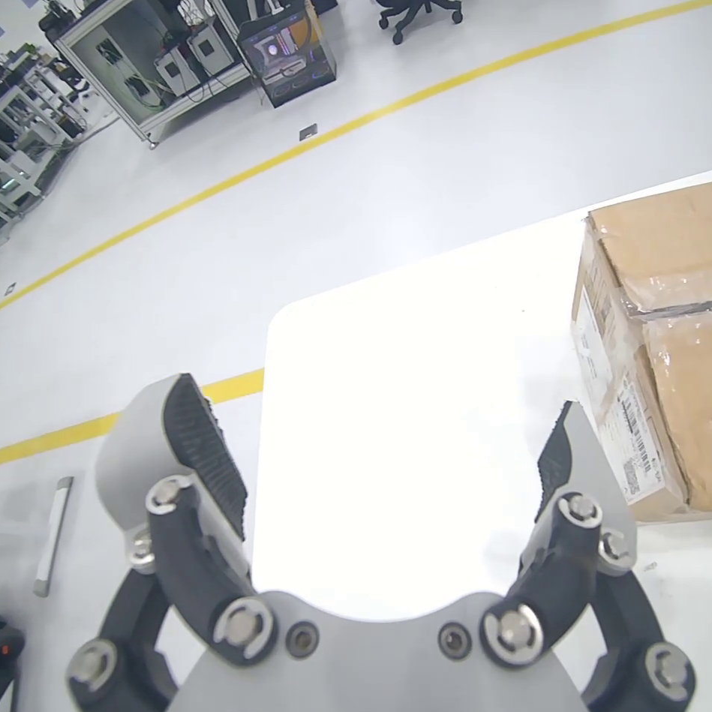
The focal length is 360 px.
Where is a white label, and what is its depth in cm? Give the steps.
Location: (626, 437)
Edge pixels: (615, 397), (646, 496)
Apparent span = √((646 - 615)² + (496 - 397)²) = 104 px
Real span ≈ 8.0 cm
Depth = focal length × real span / apparent span = 360 × 8.0 / 104 = 27.7 cm
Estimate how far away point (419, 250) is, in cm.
139.0
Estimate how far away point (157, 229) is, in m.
2.16
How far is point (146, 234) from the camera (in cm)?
217.8
